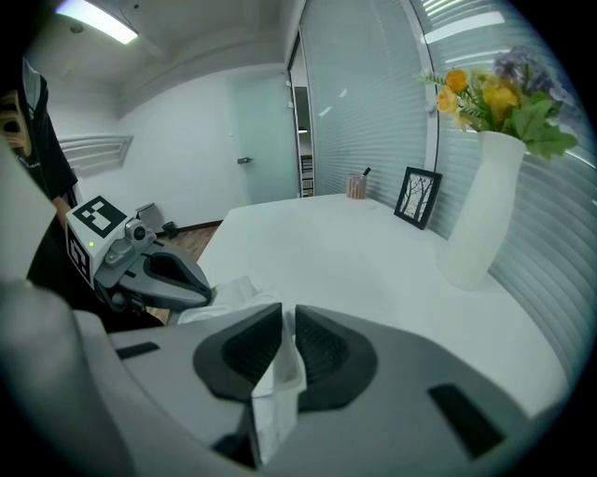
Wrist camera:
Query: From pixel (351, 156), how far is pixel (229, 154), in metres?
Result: 1.933 metres
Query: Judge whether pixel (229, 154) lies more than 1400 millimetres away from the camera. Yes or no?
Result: yes
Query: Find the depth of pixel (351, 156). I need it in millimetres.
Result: 666 millimetres
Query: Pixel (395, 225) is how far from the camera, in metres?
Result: 0.339 metres
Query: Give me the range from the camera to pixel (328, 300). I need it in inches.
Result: 7.2 inches
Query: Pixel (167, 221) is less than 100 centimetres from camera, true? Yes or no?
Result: no
